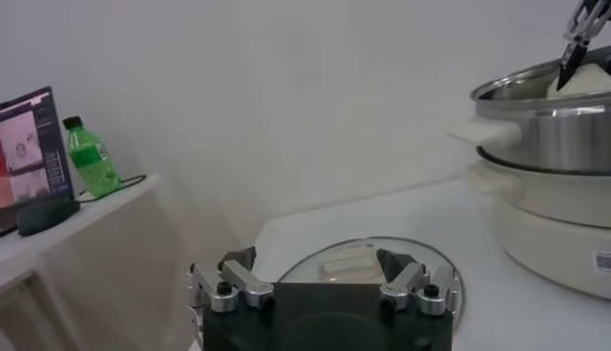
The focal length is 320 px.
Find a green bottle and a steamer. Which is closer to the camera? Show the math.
Green bottle: at (92, 157), depth ≈ 62.6 cm
Steamer: at (554, 134), depth ≈ 29.5 cm
Depths: 29.5 < 62.6
Closer to the camera: steamer
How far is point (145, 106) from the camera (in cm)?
78.2
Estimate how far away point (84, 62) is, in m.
0.772
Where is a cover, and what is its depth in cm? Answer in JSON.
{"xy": [362, 262], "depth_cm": 42.8}
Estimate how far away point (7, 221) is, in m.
0.667
